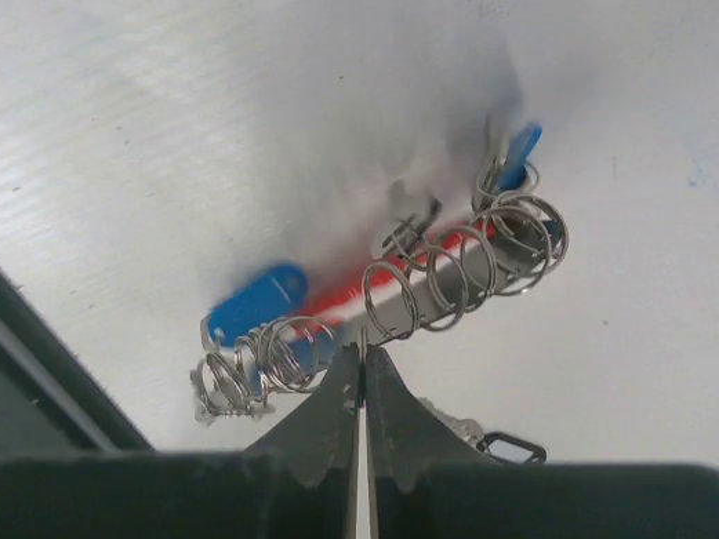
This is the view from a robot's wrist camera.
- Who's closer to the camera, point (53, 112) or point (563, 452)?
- point (53, 112)
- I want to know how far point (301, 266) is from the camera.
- 24.7 cm
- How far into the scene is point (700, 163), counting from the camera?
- 23.4 cm
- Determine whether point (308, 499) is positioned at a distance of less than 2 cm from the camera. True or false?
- false
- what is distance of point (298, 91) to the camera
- 20.4 cm
